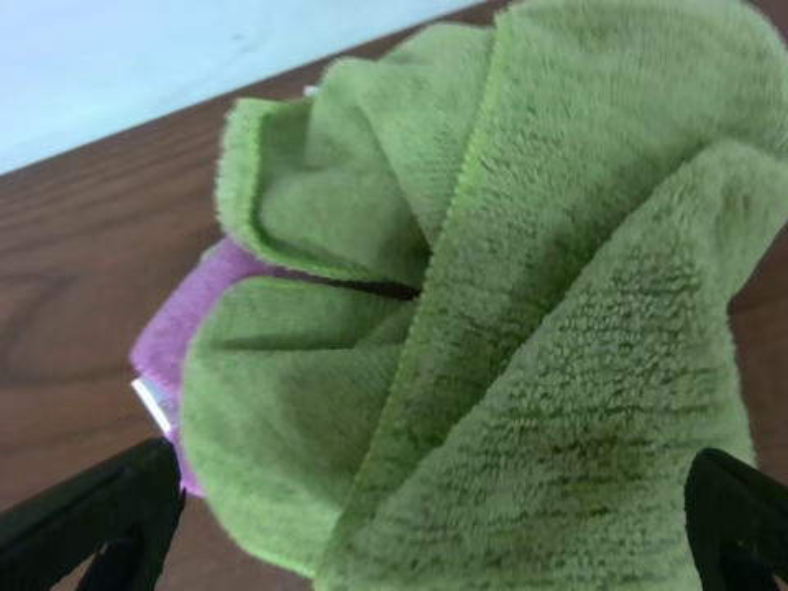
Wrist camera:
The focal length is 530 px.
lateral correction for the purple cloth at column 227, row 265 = left
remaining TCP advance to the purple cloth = 2.6 inches
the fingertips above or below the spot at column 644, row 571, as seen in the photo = above
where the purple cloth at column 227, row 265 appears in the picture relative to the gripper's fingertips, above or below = above
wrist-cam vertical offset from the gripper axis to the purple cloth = up 0.7 inches
